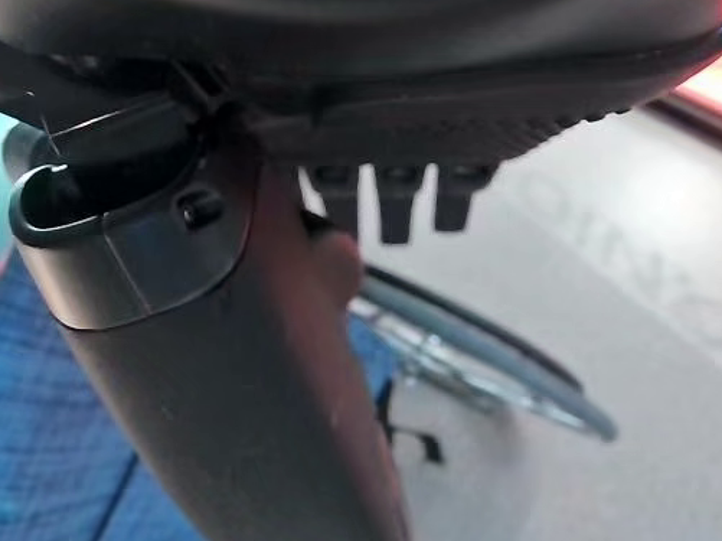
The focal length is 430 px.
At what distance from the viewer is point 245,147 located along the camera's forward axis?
0.208 ft

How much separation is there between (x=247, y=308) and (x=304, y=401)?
18mm

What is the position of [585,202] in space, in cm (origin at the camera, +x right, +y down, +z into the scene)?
(38.3, -11.5, 76.8)

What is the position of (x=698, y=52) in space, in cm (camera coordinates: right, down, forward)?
(4.0, -2.6, 5.5)

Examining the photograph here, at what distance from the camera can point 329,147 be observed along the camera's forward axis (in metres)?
0.067

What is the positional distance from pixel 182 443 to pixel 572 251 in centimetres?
77.8

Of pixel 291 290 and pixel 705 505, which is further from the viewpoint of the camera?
pixel 705 505

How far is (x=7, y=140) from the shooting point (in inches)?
2.98

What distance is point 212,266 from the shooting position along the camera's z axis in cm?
6.0

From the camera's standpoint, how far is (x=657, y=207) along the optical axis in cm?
70.5

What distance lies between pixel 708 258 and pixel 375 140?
755 millimetres

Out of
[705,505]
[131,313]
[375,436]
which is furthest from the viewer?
[705,505]

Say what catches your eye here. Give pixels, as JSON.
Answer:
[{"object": "wheel", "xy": [490, 359]}]

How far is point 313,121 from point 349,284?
3.4cm

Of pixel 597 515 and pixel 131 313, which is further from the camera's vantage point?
pixel 597 515

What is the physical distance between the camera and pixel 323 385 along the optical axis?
0.070 m

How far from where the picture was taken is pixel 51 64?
0.169ft

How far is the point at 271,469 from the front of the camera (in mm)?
70
